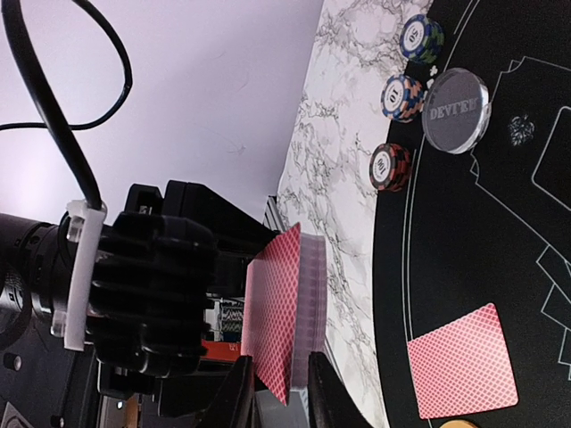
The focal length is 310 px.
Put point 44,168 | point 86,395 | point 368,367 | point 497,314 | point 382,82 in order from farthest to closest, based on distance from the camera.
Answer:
point 86,395, point 44,168, point 382,82, point 368,367, point 497,314

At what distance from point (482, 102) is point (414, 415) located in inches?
8.87

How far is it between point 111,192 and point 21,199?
276mm

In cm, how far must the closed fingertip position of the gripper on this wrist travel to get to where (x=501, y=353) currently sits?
13.2

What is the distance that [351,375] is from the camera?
0.929ft

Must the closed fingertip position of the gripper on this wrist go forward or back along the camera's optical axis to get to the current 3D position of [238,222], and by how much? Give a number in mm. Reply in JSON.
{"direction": "forward", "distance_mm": 62}

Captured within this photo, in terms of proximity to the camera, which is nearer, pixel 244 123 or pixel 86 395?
pixel 244 123

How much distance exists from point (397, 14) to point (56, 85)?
0.622 metres

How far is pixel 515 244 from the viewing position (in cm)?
13.4

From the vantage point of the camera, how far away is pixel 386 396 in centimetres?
22.0

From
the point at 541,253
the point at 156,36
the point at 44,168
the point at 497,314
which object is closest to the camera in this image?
the point at 541,253

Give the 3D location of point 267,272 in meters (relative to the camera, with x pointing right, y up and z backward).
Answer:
(-0.005, -0.029, -0.147)

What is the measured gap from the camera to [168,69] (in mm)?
522

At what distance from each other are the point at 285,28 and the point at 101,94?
0.387 metres

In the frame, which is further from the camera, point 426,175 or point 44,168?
point 44,168

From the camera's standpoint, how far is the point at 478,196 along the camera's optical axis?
164mm

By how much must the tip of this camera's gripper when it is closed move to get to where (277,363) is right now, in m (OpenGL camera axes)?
(-0.001, -0.009, -0.020)

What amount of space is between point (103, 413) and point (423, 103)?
18.139 ft

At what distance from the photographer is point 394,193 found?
9.93 inches

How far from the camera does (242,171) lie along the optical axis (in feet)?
2.214

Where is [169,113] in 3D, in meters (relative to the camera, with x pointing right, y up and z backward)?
(-0.217, 0.197, -0.572)

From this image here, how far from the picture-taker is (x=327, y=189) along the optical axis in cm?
39.6

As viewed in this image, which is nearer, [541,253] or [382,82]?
[541,253]

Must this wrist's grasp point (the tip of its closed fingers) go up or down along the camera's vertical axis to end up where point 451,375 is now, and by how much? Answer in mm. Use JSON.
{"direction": "down", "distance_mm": 56}

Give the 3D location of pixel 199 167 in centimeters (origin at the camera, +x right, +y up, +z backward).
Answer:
(-17.1, 9.7, -65.0)

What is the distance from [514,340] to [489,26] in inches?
7.70

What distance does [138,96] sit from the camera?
1.769 ft
